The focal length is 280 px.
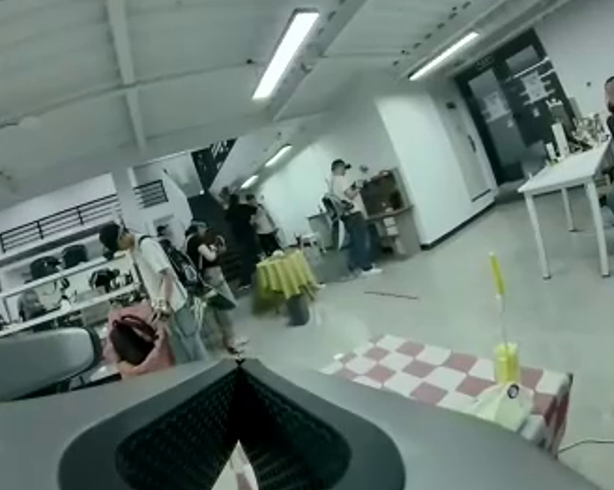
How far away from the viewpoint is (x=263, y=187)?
4.558 meters

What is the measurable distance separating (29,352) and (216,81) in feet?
10.976

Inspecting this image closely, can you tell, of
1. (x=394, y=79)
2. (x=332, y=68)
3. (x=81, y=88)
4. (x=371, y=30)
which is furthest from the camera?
(x=394, y=79)

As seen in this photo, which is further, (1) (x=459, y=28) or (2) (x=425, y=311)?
(1) (x=459, y=28)

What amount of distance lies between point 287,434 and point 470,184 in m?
5.426

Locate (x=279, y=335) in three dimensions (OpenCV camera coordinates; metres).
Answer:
(-0.271, 0.977, 2.982)

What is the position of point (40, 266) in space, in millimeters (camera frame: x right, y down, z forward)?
(-3146, 323, 2465)

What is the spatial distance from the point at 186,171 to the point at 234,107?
134.8 centimetres

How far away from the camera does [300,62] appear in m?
2.792

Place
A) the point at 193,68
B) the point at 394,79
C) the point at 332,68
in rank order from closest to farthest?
the point at 193,68 < the point at 332,68 < the point at 394,79

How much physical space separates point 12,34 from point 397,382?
8.816ft

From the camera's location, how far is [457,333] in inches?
77.72

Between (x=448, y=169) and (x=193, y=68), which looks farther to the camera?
(x=448, y=169)

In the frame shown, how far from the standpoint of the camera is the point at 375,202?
4539mm

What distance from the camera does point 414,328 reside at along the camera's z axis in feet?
7.499

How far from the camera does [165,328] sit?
214.2 cm

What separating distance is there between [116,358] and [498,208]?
5.898m

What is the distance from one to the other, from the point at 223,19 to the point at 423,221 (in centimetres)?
356.7

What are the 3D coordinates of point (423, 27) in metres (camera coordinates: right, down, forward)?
(1.682, -2.811, 3.137)

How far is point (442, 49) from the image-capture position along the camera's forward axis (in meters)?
3.119

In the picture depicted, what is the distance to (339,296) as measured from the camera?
3.597 m

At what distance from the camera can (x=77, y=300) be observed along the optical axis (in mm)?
2668
